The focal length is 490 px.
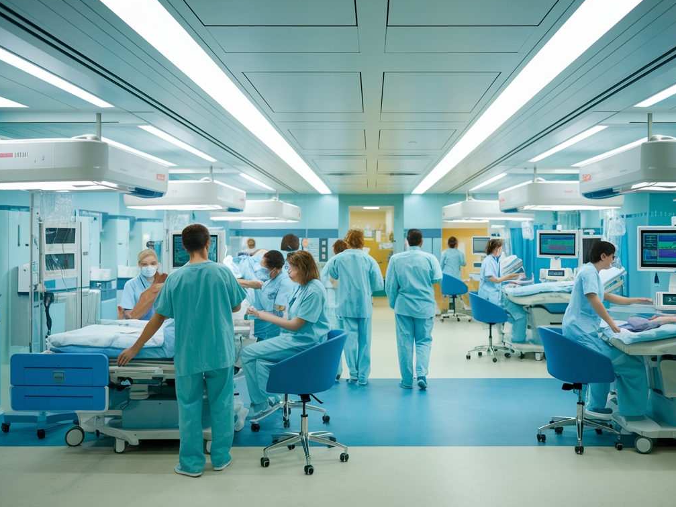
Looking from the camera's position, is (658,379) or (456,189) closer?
(658,379)

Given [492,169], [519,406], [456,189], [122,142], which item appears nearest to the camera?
[519,406]

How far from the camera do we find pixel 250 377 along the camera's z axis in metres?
3.77

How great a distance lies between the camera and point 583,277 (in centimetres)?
354

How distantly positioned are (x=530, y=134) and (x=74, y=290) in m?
4.74

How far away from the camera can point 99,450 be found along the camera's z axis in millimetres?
3593

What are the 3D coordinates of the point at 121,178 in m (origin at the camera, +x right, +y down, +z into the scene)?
(-1.51, -0.52, 3.54)

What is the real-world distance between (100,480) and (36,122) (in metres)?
3.00

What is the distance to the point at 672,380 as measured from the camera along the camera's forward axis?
3.27 metres

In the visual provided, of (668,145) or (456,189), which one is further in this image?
(456,189)

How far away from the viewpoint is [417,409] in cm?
423

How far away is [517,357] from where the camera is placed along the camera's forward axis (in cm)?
623

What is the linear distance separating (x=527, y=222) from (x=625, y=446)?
5402 mm

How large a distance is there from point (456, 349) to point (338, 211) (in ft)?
15.8

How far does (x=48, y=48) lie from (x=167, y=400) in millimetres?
2319

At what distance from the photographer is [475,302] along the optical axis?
6.11 metres

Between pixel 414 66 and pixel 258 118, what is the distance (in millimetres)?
1845

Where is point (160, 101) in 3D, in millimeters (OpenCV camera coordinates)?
(-1301, -1123, 3681)

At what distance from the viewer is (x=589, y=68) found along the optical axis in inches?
110

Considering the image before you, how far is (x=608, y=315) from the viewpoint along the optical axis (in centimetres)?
342

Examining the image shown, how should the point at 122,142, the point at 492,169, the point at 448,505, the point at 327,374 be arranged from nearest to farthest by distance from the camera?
the point at 448,505 < the point at 327,374 < the point at 122,142 < the point at 492,169

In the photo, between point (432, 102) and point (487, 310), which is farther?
point (487, 310)

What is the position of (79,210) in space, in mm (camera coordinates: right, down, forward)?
(-3425, -575, 6752)
